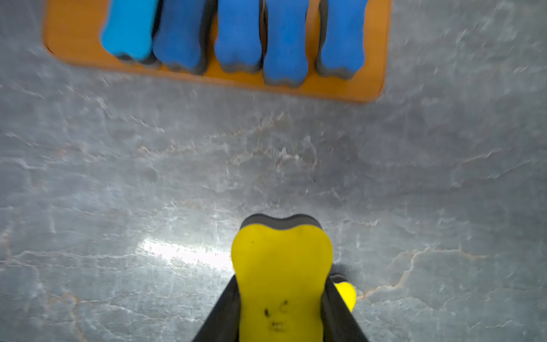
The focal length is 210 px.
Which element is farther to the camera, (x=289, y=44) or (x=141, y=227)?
(x=141, y=227)

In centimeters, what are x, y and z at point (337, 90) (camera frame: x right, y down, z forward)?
(6.0, -7.0, 19.4)

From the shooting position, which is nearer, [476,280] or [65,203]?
[65,203]

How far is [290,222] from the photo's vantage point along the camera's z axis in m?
0.083

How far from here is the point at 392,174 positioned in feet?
0.679

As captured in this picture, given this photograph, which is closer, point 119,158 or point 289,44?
point 289,44

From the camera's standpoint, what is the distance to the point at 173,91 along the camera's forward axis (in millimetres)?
192

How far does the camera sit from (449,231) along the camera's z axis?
0.212m

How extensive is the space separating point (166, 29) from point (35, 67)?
0.128 m

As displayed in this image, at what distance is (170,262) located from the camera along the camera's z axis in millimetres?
192

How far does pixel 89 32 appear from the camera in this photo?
181 millimetres

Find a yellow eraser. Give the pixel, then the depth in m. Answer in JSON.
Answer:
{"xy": [280, 261], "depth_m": 0.078}

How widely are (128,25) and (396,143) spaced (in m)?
0.249

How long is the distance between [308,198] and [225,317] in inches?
5.57

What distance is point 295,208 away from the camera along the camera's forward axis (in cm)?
20.0

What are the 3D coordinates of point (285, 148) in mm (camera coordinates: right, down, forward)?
(12, -20, 199)

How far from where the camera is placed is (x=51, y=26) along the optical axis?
7.22 inches

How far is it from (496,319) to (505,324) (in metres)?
0.012
